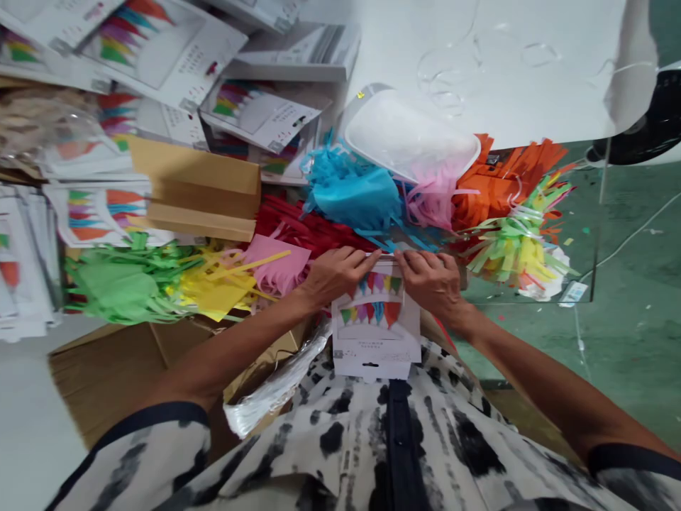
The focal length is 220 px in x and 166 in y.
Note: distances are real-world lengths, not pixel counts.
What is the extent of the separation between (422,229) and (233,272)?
353mm

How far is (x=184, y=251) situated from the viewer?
1.491 ft

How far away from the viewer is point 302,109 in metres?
0.348

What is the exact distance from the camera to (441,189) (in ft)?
1.080

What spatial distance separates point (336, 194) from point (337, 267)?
146mm

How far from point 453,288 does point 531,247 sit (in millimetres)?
146

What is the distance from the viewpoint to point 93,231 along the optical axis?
445 mm

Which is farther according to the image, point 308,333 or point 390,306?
point 308,333

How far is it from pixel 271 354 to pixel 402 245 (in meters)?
0.609

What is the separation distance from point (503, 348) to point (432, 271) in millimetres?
157

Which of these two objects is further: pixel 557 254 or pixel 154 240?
pixel 154 240

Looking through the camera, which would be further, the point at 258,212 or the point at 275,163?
the point at 258,212

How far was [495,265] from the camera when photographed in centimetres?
34.5

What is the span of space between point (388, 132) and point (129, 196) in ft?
1.559

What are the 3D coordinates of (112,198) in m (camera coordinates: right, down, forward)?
(-0.399, -0.132, 0.417)

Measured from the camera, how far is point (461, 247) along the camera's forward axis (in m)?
0.381

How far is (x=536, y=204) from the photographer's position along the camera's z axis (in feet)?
1.072

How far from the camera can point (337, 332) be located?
0.443 metres

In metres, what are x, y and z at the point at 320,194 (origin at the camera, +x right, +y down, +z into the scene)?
(-0.030, -0.122, 0.343)

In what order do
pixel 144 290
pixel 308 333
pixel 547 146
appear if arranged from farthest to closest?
pixel 308 333, pixel 144 290, pixel 547 146

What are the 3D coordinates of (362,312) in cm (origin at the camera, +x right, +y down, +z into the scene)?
(4.3, 14.7, 43.2)

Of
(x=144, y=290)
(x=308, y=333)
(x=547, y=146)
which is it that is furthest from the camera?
(x=308, y=333)

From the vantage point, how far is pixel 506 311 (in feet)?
4.236
